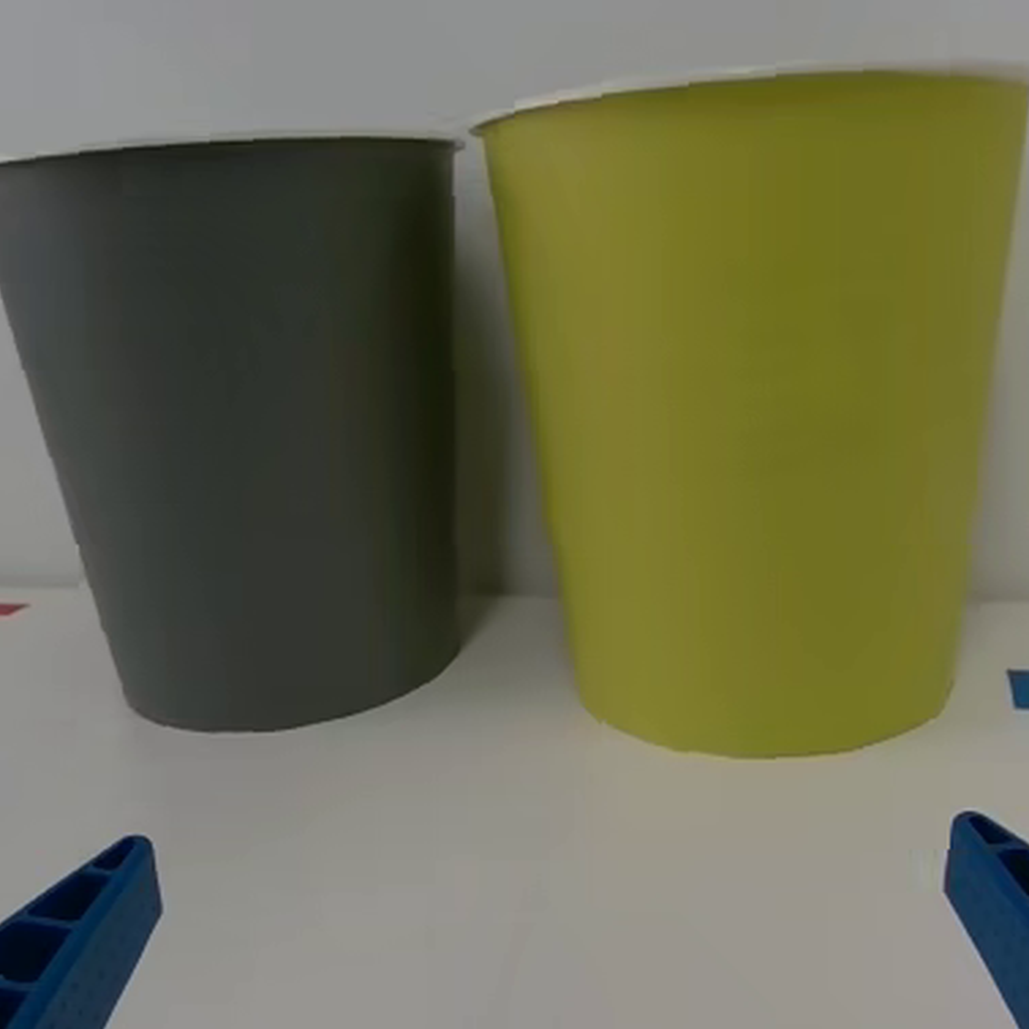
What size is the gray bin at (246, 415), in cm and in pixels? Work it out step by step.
True size ≈ 22.9 cm
Opposite edges: (208, 143), (211, 728)
Size in the image = √((211 - 208)² + (728 - 143)²) = 585 px
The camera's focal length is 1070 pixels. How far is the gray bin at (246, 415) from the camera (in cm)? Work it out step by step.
Depth = focal length · true size / size in the image = 1070 · 22.9 / 585 = 41.9 cm
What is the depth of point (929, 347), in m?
0.347
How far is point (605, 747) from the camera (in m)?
0.409
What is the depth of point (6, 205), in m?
0.376
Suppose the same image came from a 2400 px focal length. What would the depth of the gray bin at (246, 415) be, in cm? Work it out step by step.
Depth = focal length · true size / size in the image = 2400 · 22.9 / 585 = 93.9 cm
